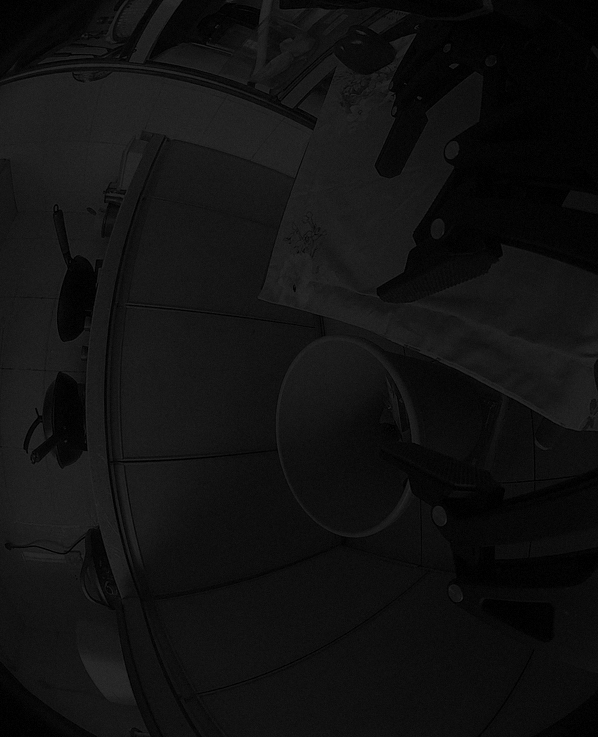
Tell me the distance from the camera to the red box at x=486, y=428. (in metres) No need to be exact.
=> 0.36 meters
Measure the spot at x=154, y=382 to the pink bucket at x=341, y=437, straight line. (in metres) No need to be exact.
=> 0.48 meters
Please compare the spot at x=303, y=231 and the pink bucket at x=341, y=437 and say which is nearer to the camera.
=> the spot at x=303, y=231
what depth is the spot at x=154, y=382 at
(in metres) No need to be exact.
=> 0.62 meters
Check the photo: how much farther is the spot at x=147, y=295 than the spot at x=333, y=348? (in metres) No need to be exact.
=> 0.32 meters
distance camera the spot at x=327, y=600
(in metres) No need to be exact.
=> 0.52 meters
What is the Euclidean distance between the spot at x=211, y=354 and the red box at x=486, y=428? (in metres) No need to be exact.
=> 0.66 meters
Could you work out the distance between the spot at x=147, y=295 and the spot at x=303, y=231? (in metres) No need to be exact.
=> 0.51 meters
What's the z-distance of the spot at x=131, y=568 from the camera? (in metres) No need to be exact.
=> 0.46 meters
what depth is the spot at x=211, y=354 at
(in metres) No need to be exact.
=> 0.74 meters
